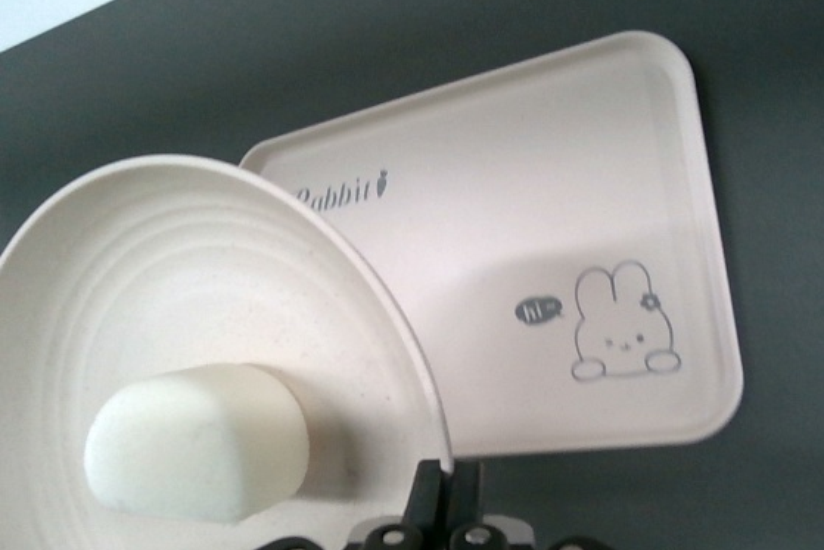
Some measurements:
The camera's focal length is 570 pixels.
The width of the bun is 0.04 m.
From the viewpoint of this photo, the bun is 0.15 m away.
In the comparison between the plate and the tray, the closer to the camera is the plate.
